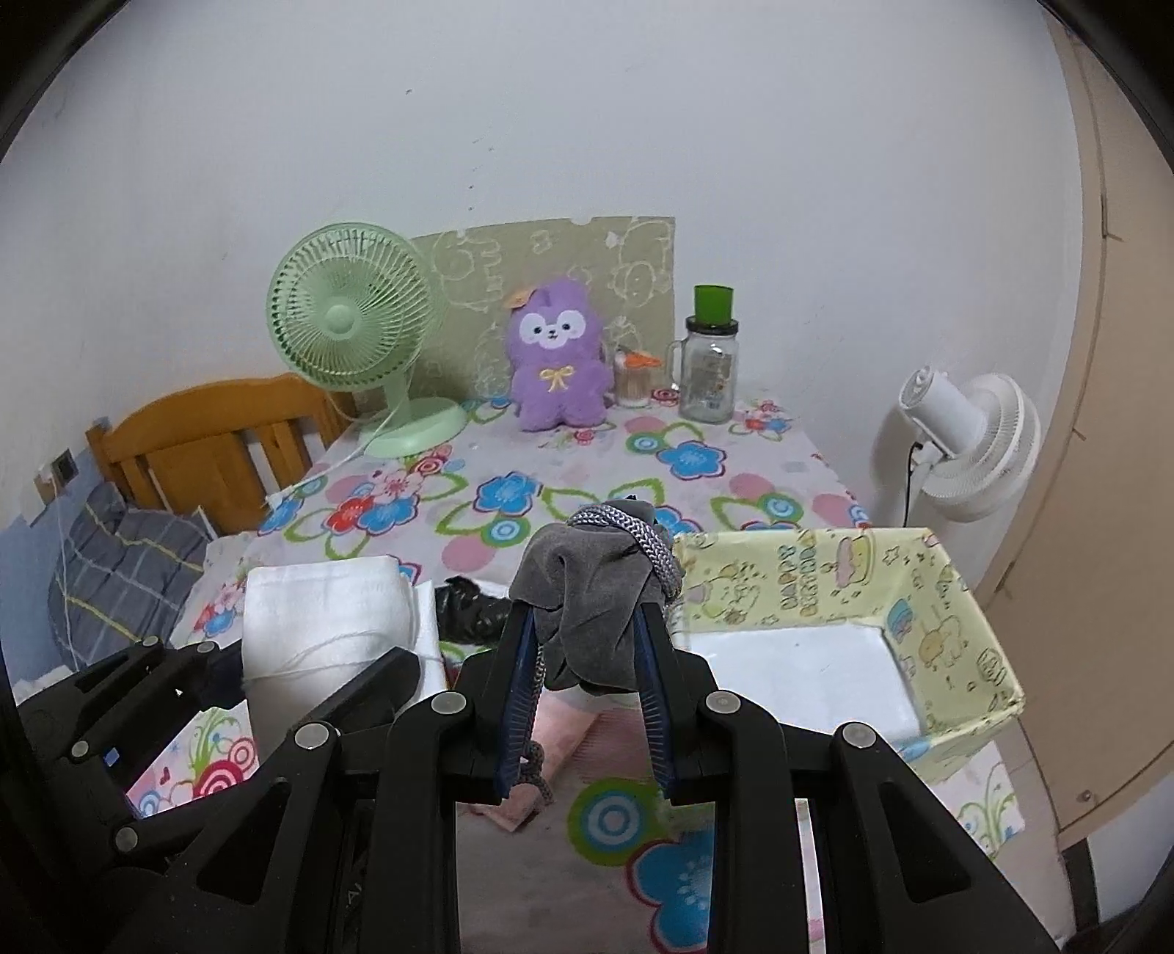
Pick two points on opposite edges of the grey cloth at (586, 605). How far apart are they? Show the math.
Real span: about 4.2 cm
Opposite edges: (581, 684), (592, 526)
Span in the image = sqrt((592 - 581)^2 + (684 - 526)^2) = 158 px
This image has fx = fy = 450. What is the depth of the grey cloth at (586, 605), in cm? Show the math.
Distance from the camera = focal length * real span / span in the image = 450 * 4.2 / 158 = 12.0 cm
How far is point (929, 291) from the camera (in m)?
0.592
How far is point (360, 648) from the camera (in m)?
0.119
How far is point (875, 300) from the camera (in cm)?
62.0
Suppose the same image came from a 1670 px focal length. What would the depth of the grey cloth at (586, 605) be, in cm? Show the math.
Distance from the camera = focal length * real span / span in the image = 1670 * 4.2 / 158 = 44.4 cm
